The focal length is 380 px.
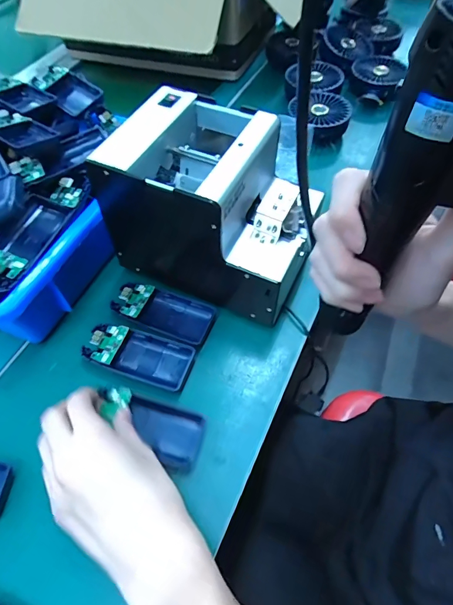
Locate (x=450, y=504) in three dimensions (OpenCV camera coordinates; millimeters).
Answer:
(208, 187, 356)

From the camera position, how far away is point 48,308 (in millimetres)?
362

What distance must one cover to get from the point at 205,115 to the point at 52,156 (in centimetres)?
16.9

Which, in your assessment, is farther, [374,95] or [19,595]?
[374,95]

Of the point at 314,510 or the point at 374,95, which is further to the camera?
the point at 374,95

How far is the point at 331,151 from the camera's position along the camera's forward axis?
0.57 meters

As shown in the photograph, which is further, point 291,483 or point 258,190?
point 291,483

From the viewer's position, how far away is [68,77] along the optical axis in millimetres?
471

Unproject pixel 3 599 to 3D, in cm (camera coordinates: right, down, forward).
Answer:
(-15.6, 20.7, 26.9)

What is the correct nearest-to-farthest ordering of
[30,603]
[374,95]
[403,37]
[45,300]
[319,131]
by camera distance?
1. [30,603]
2. [45,300]
3. [319,131]
4. [374,95]
5. [403,37]

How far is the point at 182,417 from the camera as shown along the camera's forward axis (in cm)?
32.9

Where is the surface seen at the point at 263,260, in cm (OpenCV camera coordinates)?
(3.5, -4.0, 36.5)

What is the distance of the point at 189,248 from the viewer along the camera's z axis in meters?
0.40

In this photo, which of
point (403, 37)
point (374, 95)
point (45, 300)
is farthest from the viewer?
point (403, 37)

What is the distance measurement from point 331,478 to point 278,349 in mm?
157

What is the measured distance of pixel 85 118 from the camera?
1.415ft

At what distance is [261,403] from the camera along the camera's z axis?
348mm

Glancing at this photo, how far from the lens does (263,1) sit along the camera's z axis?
556 mm

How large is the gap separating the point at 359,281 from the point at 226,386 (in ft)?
0.58

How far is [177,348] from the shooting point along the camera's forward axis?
1.206 feet

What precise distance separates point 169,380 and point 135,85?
2.212 feet

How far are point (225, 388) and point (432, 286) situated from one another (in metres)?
0.20

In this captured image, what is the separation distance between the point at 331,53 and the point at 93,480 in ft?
2.28
